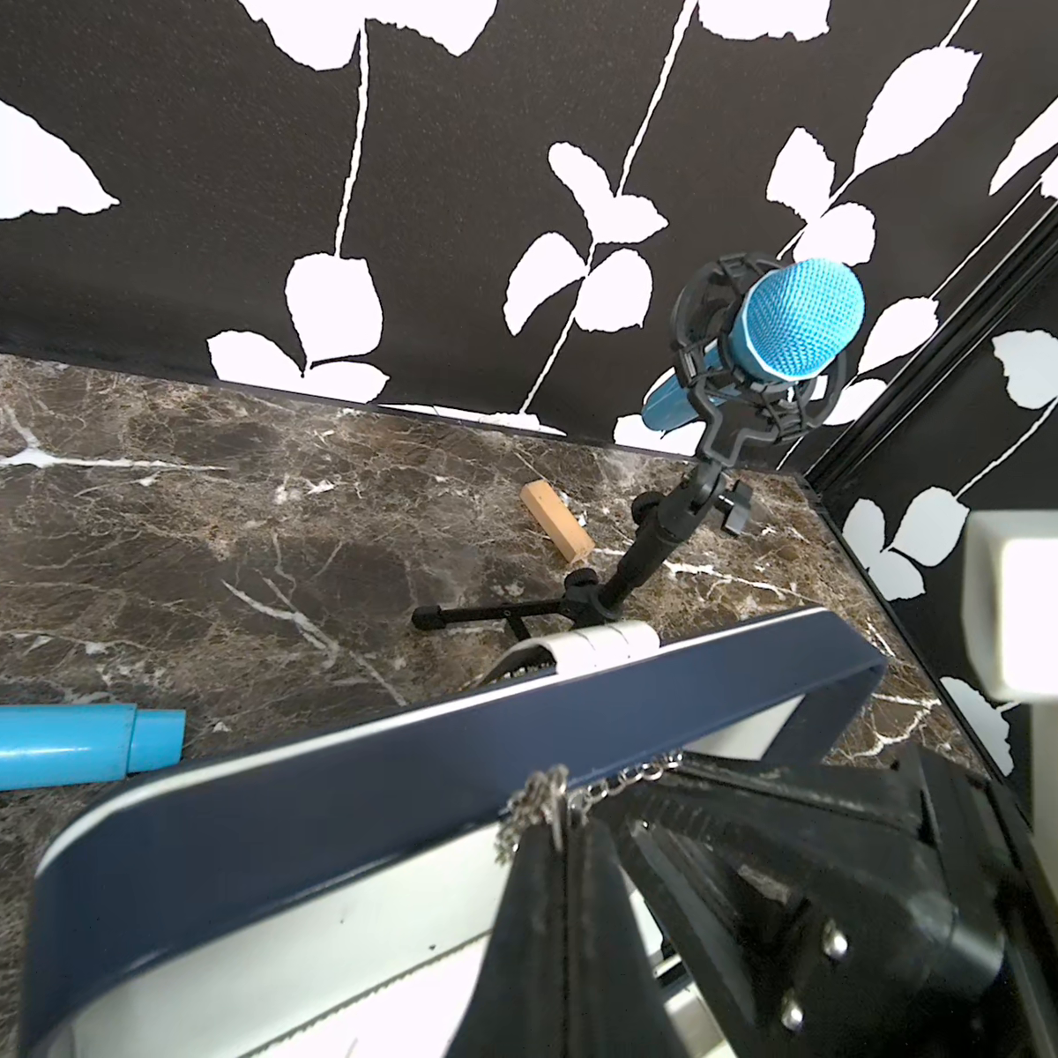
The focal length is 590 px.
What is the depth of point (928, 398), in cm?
73.7
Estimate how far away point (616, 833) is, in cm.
15.9
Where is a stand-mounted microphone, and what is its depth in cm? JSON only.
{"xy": [799, 318], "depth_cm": 25.4}
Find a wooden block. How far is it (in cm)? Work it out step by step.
Position in the image: (559, 532)
Edge pixels: (528, 483), (585, 558)
Span in the image = sqrt((585 - 528)^2 + (558 - 483)^2) = 94 px
Physical span ≈ 7.8 cm
Distance from the camera = focal length * physical span / span in the image = 590 * 7.8 / 94 = 49.0 cm
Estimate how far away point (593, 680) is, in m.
0.152
